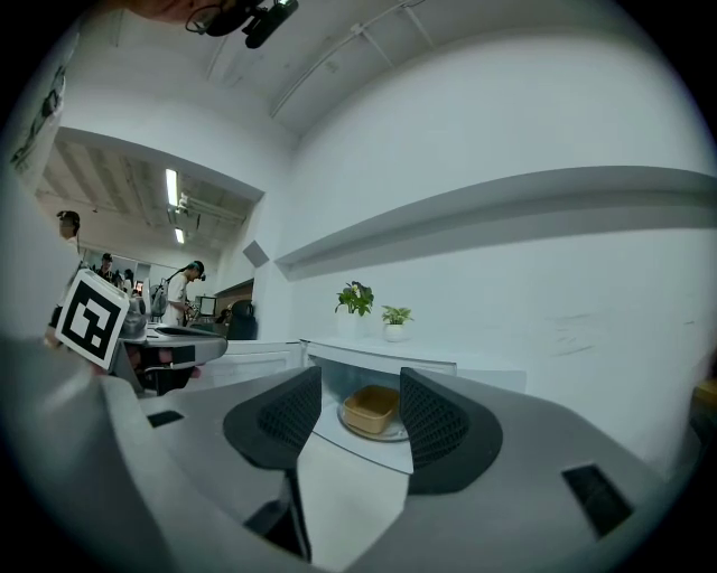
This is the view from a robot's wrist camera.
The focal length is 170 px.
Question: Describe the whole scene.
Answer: A gripper with dark textured fingers points toward an open white compartment holding a tan container on a round plate. Two green plants in white pots stand above it against a pale wall. On the left, another gripper device with a square marker is visible, and several people are in the room behind it.

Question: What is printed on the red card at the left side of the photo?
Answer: The card isn't red; it's black and white, with a blocky marker pattern.

Question: Can you measure the tan container located at (371, 406) to pixel (320, 343), in mm?
Answer: Around 246 mm.

